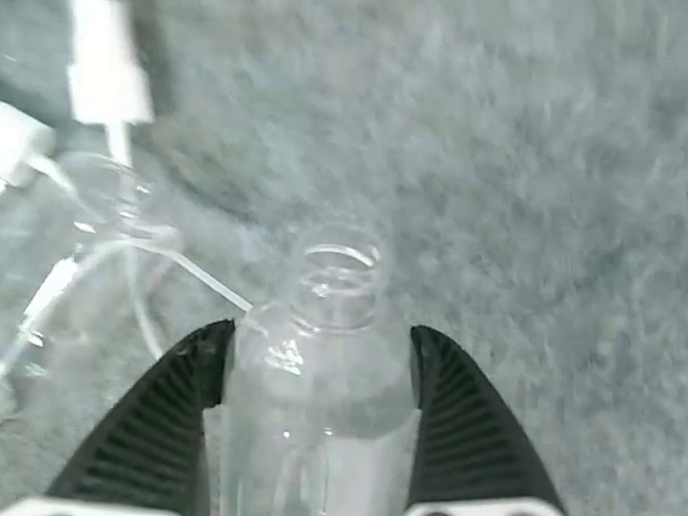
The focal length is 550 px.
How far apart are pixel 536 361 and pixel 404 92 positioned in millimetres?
117

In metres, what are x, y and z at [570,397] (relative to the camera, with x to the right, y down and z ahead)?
(0.092, 0.057, 0.224)

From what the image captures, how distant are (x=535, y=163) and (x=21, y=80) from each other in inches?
7.24

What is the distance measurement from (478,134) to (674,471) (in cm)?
16.7

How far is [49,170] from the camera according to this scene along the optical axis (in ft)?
0.631

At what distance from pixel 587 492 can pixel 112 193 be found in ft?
0.739

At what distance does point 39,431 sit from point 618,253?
235 mm

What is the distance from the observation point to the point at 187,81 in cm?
19.0

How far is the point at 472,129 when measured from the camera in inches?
7.83

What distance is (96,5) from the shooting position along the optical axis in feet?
0.587

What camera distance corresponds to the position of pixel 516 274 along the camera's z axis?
212 millimetres

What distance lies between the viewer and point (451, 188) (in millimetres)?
203

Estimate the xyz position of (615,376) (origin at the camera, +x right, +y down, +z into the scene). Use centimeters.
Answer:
(11.0, 4.8, 22.3)

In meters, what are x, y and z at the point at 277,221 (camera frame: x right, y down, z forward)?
(-0.025, -0.013, 0.202)

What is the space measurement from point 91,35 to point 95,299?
0.303 feet

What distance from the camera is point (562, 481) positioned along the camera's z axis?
23.2cm

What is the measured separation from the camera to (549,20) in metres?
0.192

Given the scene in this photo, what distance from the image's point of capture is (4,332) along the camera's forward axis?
204 mm
